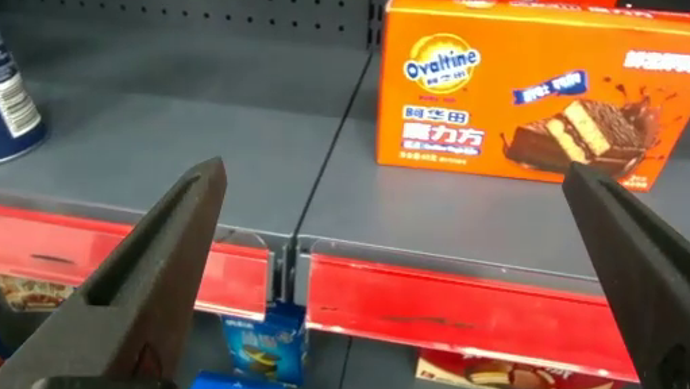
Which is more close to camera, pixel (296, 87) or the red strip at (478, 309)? The red strip at (478, 309).
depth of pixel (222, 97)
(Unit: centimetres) Approx. 36.6 centimetres.
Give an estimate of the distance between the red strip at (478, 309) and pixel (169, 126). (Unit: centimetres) Approx. 25.0 centimetres.
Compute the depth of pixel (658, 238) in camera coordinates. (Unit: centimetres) Approx. 8.9 centimetres.
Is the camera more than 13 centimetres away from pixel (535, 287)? Yes.
